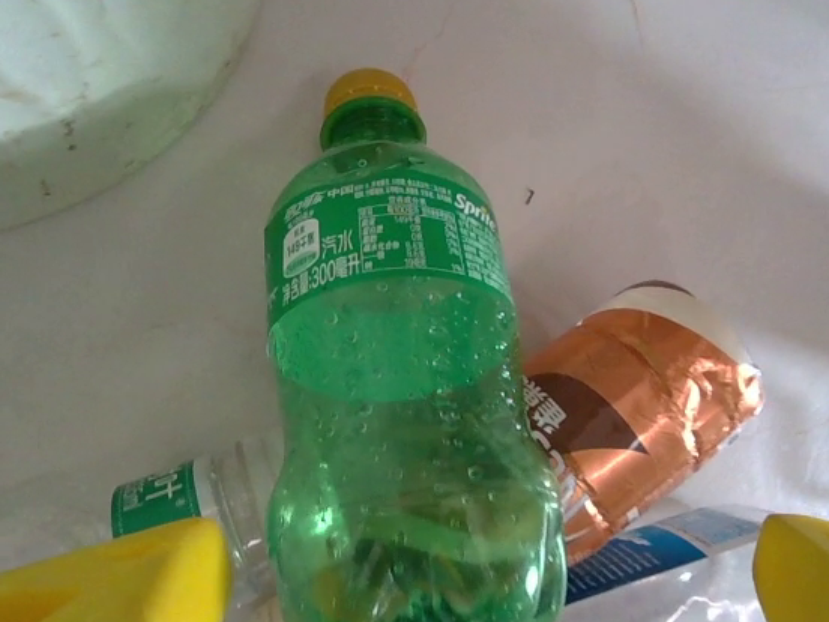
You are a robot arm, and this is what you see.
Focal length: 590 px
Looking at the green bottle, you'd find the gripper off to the right in this shot.
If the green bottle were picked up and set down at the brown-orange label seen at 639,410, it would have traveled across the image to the right.
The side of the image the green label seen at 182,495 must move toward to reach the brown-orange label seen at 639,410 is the right.
